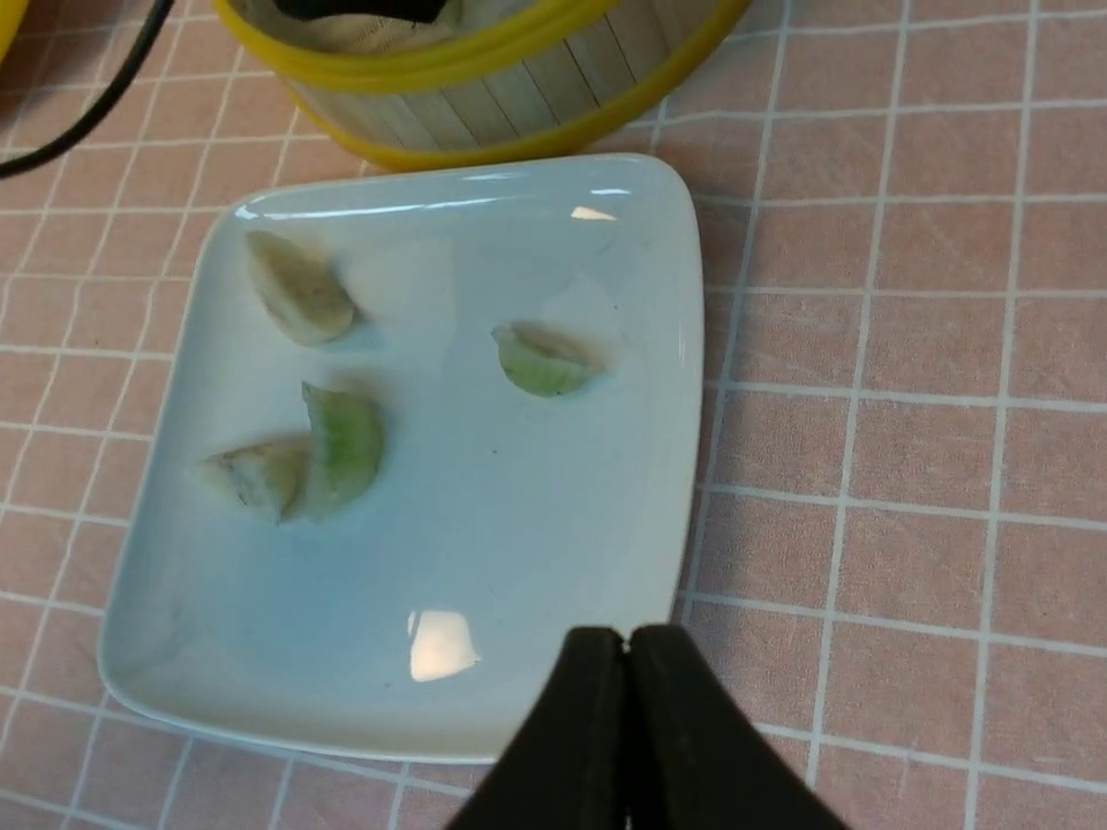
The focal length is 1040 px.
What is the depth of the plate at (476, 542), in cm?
41.7
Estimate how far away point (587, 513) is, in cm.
37.8
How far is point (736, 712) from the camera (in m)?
0.09
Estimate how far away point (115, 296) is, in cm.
51.1
